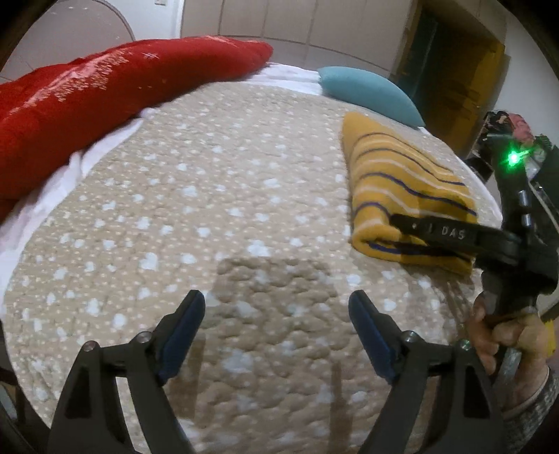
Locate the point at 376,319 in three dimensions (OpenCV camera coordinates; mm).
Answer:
(46, 39, 87)

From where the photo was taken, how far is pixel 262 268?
0.169 meters

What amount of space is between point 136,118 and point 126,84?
85 mm

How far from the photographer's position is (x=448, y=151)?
0.532 metres

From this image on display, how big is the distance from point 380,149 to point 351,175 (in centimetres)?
5.2

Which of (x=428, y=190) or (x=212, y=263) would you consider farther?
(x=428, y=190)

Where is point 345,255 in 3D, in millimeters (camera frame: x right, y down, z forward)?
(63, 20, 190)

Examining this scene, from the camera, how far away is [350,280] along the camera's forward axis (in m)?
0.173

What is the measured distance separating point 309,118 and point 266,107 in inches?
3.95

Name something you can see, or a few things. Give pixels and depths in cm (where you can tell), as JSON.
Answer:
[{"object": "teal pillow", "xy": [370, 93], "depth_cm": 58.6}, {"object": "long red cushion", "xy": [104, 87]}, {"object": "green light", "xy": [513, 159]}, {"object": "white sheet", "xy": [70, 167]}, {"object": "beige quilted bedspread", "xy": [209, 195], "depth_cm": 21.5}]

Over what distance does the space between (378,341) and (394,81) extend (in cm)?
322.3

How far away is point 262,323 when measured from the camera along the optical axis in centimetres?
13.8

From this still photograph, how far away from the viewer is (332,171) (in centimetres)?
28.2

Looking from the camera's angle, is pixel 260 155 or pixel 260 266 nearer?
pixel 260 266

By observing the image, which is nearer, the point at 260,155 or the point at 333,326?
the point at 333,326

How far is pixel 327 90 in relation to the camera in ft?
2.041

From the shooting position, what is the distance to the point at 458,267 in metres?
0.190

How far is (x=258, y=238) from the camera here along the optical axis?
189mm
